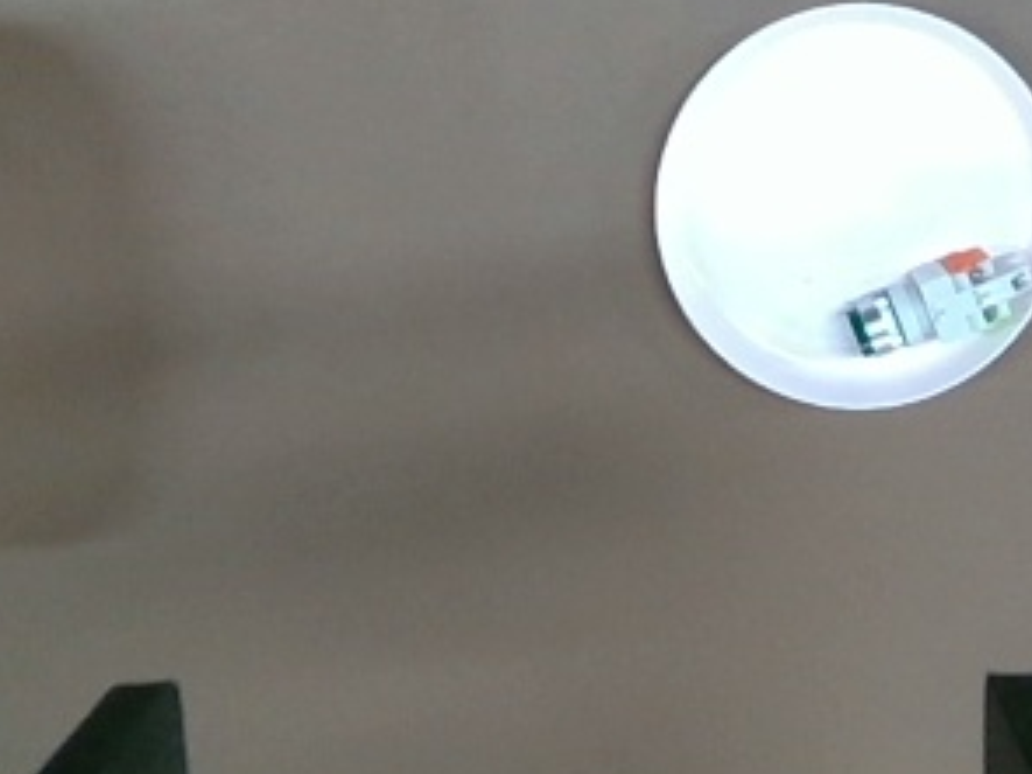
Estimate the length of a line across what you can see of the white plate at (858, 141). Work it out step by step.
True size ≈ 18.4 cm
Opposite edges: (717, 350), (1001, 65)
Size in pixels = √((1001 − 717)² + (350 − 65)²) = 402 px
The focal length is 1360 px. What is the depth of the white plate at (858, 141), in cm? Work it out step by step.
Distance = focal length × true size / size in pixels = 1360 × 18.4 / 402 = 62.2 cm
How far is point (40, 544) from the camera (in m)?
0.670
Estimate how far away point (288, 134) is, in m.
0.639
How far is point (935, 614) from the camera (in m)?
0.654
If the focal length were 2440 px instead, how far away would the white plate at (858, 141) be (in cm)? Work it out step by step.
Distance = focal length × true size / size in pixels = 2440 × 18.4 / 402 = 111.7 cm
